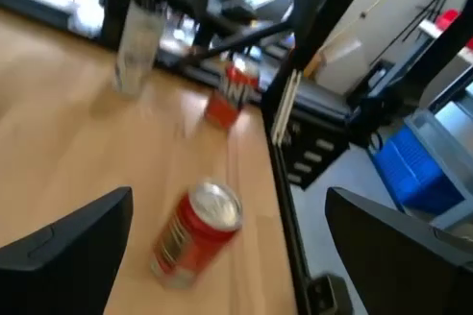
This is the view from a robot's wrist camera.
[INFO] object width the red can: 0.06 meters
